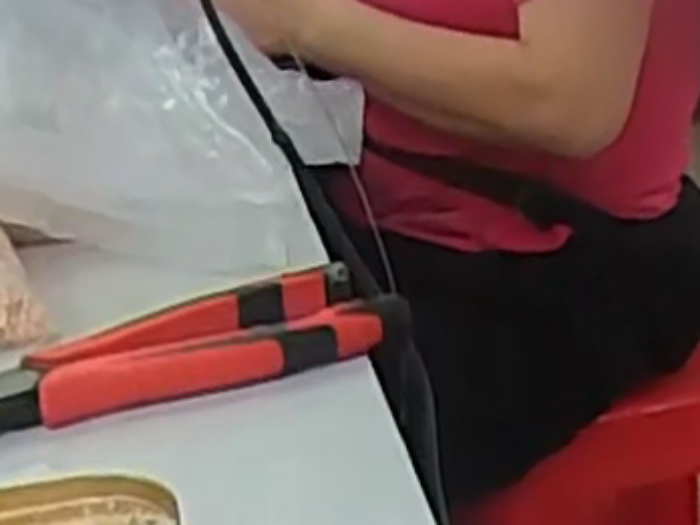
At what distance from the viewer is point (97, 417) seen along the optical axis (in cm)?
50.1

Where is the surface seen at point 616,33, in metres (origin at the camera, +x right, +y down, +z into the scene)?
(0.184, -0.158, 0.943)

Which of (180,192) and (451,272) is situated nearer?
(180,192)

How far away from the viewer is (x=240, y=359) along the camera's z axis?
0.517m

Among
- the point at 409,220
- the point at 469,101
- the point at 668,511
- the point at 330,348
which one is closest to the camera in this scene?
the point at 330,348

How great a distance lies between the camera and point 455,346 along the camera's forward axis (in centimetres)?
108.9

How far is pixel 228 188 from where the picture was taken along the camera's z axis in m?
0.603

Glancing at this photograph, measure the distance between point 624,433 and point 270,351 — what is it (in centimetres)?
63.8

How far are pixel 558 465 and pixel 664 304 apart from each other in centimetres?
15.4

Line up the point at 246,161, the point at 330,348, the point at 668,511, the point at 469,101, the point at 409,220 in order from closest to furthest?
the point at 330,348 < the point at 246,161 < the point at 469,101 < the point at 409,220 < the point at 668,511

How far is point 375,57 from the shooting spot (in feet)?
3.150

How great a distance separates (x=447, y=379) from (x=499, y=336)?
55 mm

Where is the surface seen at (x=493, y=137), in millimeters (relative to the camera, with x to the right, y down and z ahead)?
(101, -87, 967)

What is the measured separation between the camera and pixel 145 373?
1.671ft

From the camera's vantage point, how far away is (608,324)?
3.616 feet

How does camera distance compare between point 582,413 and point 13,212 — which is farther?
point 582,413

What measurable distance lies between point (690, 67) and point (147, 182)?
0.541 meters

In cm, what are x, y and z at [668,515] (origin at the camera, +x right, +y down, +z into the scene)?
(34.8, 27.6, 152.7)

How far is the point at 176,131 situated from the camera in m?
0.630

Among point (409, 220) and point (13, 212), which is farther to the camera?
point (409, 220)

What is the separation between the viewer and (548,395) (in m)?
1.134

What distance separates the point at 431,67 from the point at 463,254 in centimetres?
15.6

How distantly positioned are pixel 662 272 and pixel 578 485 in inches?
7.26
